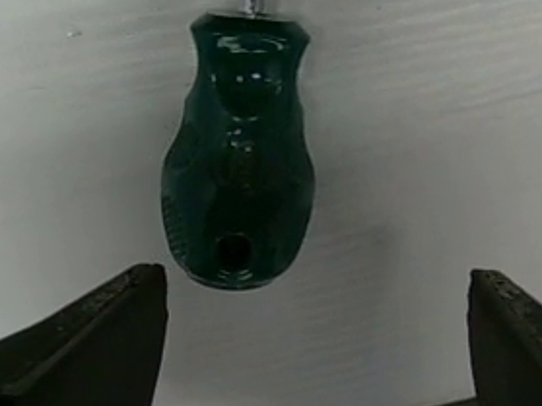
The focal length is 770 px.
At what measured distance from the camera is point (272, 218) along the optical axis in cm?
16.4

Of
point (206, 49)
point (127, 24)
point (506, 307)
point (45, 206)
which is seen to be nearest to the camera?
point (506, 307)

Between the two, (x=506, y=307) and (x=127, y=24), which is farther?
(x=127, y=24)

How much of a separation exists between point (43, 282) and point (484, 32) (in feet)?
0.421

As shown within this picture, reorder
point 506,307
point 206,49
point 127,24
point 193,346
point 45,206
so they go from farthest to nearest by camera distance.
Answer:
point 193,346 > point 45,206 > point 127,24 > point 206,49 > point 506,307

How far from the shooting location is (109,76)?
18.0cm

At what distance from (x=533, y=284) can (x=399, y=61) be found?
0.077 m

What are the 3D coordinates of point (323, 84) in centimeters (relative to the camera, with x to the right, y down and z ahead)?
(1.3, -2.8, 18.1)

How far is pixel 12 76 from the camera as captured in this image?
0.180 meters

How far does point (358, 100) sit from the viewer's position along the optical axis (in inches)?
7.20

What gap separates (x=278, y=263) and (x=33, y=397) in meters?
0.085

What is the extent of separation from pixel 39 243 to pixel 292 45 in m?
0.088

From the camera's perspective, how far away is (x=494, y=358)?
12.0cm

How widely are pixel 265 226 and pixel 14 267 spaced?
0.076 m

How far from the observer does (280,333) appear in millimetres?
213

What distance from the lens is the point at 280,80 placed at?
15.6 centimetres

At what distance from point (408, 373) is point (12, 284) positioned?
0.112m

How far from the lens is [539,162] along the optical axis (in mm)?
191

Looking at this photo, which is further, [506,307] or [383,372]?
[383,372]

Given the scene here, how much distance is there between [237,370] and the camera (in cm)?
21.9

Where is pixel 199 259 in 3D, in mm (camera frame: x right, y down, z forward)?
(-15, 12, 166)

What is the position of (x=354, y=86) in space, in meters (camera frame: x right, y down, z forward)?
(0.020, -0.028, 0.181)

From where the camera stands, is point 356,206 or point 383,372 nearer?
point 356,206
